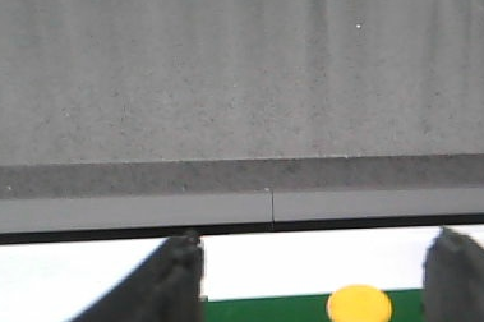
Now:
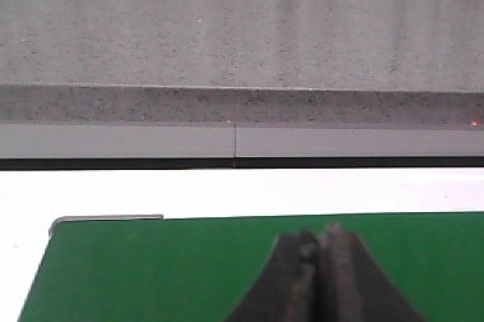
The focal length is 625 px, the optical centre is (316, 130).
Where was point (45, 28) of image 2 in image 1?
[88, 101]
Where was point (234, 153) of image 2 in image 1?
[272, 218]
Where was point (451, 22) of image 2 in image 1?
[482, 73]
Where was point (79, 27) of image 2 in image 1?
[120, 98]
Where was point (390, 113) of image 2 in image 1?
[426, 175]
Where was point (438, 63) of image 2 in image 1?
[472, 120]
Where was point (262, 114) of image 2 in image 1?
[299, 181]
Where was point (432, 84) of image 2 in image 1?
[467, 145]
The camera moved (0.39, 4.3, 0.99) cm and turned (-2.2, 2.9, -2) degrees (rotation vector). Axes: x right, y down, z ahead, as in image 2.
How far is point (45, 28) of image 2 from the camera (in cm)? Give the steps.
Match in image 1: (88, 101)
Lens distortion: small
Without the rotation = (88, 101) rotated by (2.2, -2.9, 2) degrees = (52, 67)
Disparity in y = 67 - 28 = 39 px
Pixels from centre = 67 - 130 = -63 px
Depth = (focal length * move down - pixels from centre * move ahead) / disparity = (625 * 4.3 - (-63) * 0.99) / 39 = (2687.5 - (-62.37)) / 39 = 2749.87 / 39 = 70.5 cm
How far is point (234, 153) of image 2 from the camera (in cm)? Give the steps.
Match in image 1: (272, 218)
Lens distortion: small
Without the rotation = (272, 218) rotated by (2.2, -2.9, 2) degrees = (238, 192)
Disparity in y = 192 - 153 = 39 px
Pixels from centre = 192 - 130 = 62 px
Depth = (focal length * move down - pixels from centre * move ahead) / disparity = (625 * 4.3 - 62 * 0.99) / 39 = (2687.5 - 61.38) / 39 = 2626.12 / 39 = 67.3 cm
